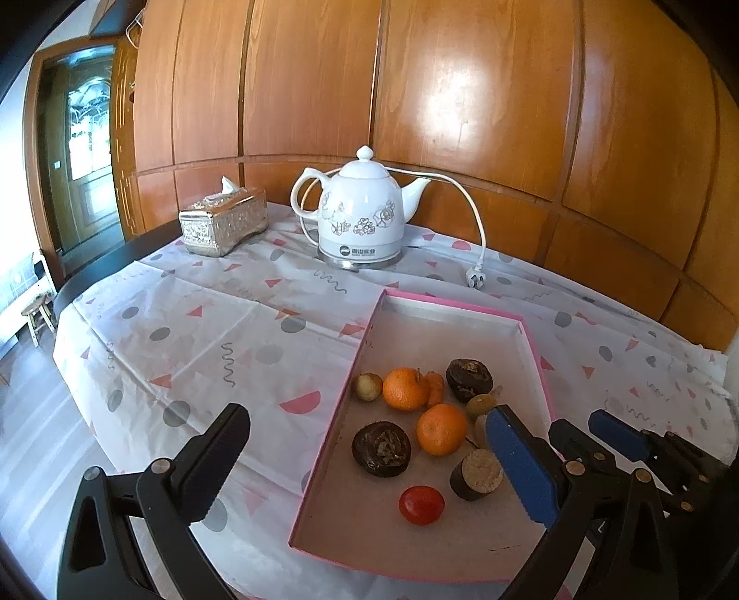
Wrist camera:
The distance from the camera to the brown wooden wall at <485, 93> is 0.355m.
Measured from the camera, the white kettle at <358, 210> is 0.404m away.
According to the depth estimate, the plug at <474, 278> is 0.439m from the camera.
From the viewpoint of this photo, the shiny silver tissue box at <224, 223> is 0.464m away.
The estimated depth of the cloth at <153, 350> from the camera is 0.272m.
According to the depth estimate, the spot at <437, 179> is 0.494m from the camera.
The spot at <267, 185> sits 0.650m from the camera.
